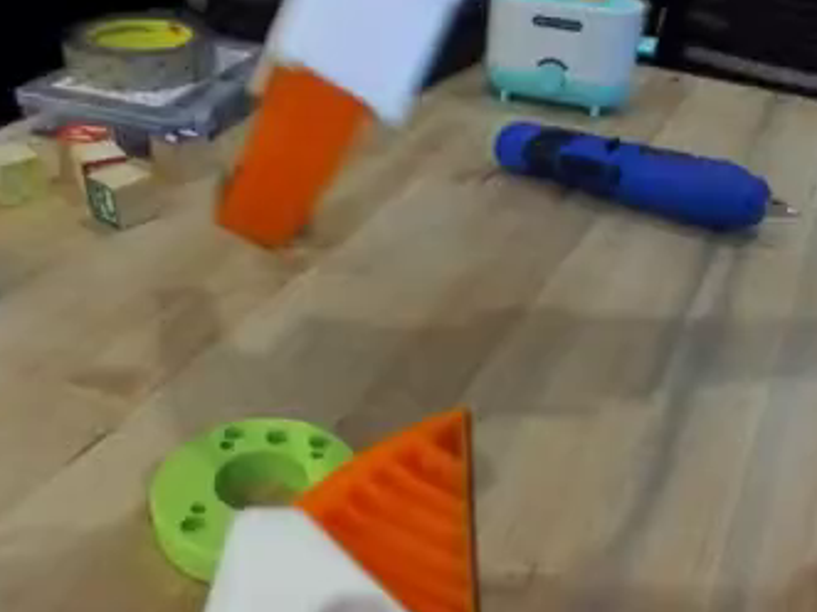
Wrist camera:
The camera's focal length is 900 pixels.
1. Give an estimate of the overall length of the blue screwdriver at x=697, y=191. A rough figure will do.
23 cm
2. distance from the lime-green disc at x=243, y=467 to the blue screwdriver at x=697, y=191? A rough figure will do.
39 cm
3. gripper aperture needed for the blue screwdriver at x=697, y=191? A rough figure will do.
4 cm
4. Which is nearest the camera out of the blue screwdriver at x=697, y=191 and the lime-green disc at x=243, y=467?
the lime-green disc
